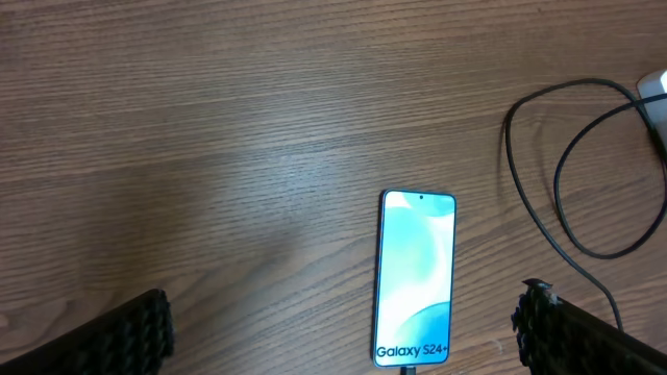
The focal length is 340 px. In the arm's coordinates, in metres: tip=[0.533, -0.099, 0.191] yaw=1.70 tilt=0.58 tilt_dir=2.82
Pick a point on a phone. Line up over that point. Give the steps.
Phone: pixel (418, 215)
Where the gripper would land: (266, 241)
Offset right in the picture ≈ 0.134 m
Offset up in the picture ≈ 0.024 m
Picture right, in the arm's axes = (cos(yaw), sin(yaw)) = (cos(1.70), sin(1.70)) = (-0.129, 0.992)
Picture up, in the arm's axes = (-sin(yaw), cos(yaw)) = (-0.992, -0.129)
Move = offset right · picture right + offset up · picture up = 0.134 · (-0.129, 0.992) + 0.024 · (-0.992, -0.129) = (-0.041, 0.130) m
New position = tip + move = (0.533, -0.099) + (-0.041, 0.130) = (0.492, 0.031) m
Distance to move = √((-0.041)² + 0.130²) = 0.136 m
Already lined up (within 0.02 m)? 0.136 ≥ 0.02, so no
